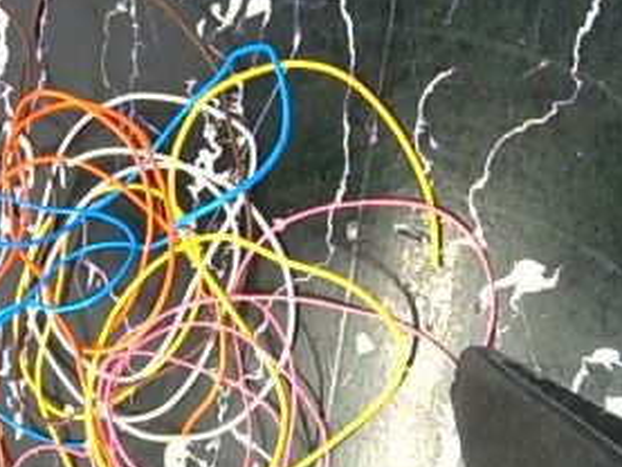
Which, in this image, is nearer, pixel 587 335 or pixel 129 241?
pixel 587 335

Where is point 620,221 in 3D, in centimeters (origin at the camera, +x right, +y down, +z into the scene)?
(8.2, -0.3, 24.4)

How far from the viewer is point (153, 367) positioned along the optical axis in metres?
0.322

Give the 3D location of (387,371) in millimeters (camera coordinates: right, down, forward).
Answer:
(23, 43, 279)

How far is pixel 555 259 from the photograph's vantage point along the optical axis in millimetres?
253

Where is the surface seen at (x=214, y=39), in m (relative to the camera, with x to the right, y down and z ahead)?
(-0.034, -0.067, 0.304)

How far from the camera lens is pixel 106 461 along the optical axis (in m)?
0.336

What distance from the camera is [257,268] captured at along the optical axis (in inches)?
11.81

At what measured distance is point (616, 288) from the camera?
0.806ft

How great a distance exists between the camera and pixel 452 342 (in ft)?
0.880

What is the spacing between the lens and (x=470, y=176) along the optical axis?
0.864ft

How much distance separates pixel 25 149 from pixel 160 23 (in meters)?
0.083

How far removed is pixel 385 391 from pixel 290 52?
0.113 metres

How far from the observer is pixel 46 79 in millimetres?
345

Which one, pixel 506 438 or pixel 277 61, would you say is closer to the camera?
pixel 506 438

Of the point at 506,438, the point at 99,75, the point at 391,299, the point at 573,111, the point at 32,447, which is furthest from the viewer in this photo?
the point at 32,447

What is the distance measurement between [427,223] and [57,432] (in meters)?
0.181

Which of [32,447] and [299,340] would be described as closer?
[299,340]

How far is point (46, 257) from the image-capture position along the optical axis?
348mm

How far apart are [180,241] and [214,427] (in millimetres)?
68

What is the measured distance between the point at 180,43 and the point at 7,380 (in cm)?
16.4

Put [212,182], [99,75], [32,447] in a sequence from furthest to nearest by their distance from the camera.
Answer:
[32,447]
[99,75]
[212,182]

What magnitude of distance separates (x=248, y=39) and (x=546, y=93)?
10.1 centimetres
